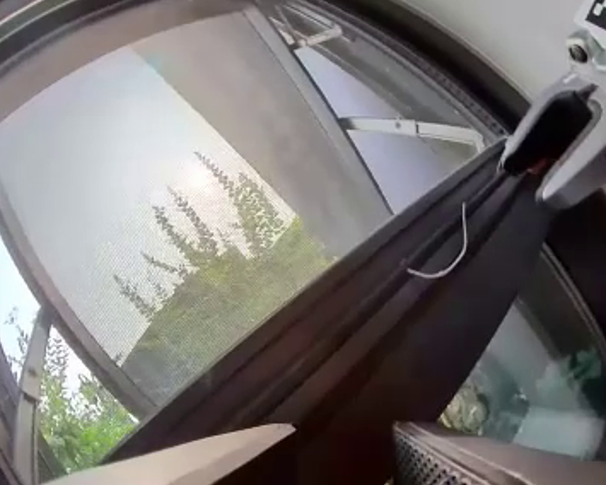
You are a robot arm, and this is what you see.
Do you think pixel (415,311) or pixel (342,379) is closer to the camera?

pixel (342,379)

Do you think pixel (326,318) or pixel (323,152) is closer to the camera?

pixel (326,318)

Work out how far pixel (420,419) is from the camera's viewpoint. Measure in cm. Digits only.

13.6

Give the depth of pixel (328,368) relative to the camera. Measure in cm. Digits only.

14.0

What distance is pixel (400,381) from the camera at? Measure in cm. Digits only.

14.7

